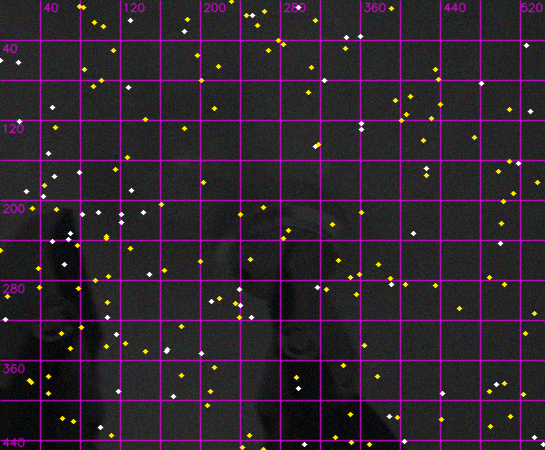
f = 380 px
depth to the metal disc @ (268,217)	5.0in
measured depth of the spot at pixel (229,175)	5.1in
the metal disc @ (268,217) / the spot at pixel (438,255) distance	3.0in
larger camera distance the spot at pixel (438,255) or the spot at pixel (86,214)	the spot at pixel (438,255)
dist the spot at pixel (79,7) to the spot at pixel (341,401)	4.5in
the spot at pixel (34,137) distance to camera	4.3in
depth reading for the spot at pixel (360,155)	5.2in
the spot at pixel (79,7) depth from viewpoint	3.6in
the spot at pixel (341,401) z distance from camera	3.1in
